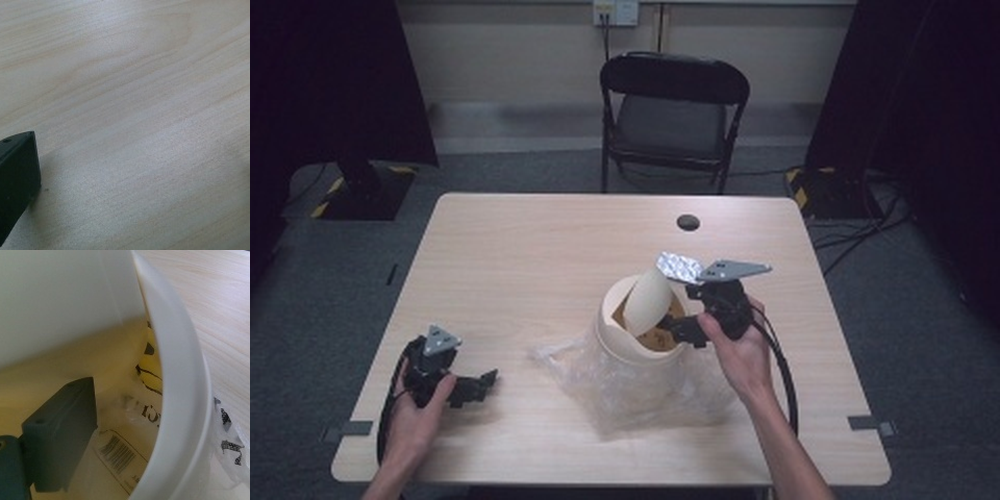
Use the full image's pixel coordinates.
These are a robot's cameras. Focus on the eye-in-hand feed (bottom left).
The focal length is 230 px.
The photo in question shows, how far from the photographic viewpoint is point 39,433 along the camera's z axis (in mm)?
67

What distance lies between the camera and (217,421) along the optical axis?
99 millimetres

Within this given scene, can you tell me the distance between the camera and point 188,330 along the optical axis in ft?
0.23

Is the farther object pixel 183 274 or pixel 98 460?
pixel 183 274

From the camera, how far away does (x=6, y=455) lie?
0.06 m

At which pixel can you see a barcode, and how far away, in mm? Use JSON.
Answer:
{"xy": [119, 450], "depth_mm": 219}

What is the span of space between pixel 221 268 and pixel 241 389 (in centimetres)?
26.2

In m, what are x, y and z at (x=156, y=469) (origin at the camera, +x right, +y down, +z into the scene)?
(0.009, 0.027, 0.065)

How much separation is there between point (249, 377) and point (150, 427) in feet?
0.40

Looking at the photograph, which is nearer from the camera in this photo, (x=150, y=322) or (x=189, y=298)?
(x=150, y=322)

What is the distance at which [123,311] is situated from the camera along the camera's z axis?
62 mm

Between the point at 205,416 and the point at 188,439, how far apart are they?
1.4 centimetres

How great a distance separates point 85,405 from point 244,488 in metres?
0.16

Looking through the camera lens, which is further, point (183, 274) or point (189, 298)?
point (183, 274)

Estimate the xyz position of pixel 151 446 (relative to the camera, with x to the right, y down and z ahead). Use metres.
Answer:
(0.026, 0.067, 0.212)

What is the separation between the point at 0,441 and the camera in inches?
2.68

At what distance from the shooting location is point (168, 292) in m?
0.07

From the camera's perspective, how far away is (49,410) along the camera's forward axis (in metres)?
0.07
